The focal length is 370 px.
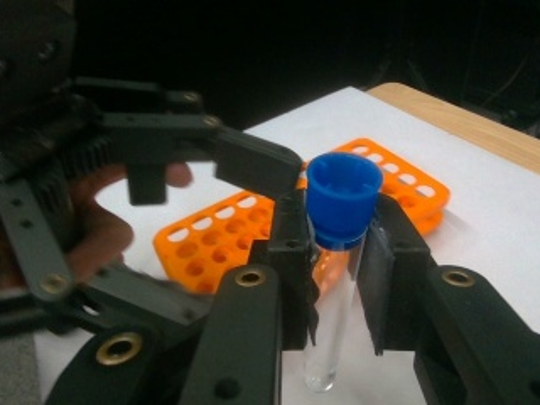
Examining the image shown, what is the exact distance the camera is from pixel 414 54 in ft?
4.78

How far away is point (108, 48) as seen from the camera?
0.91 meters

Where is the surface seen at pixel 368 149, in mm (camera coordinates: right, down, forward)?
(104, -56, 379)

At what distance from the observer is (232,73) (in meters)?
1.14

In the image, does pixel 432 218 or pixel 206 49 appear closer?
pixel 432 218

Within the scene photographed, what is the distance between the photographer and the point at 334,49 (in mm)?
1391

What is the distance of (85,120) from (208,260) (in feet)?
0.54

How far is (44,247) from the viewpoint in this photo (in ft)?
0.38

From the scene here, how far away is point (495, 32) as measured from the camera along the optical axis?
4.051 feet

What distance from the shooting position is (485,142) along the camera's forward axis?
46.5cm

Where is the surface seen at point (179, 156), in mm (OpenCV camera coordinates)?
(-40, -21, 168)

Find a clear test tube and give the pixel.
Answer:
(331, 323)

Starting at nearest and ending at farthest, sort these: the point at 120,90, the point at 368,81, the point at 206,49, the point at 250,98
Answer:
the point at 120,90 → the point at 206,49 → the point at 250,98 → the point at 368,81

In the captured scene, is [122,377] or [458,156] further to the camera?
[458,156]

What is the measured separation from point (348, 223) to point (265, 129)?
0.48 m

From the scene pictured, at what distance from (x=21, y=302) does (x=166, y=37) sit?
998 mm

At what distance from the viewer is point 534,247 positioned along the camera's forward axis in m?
0.31

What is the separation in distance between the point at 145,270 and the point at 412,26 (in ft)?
4.75
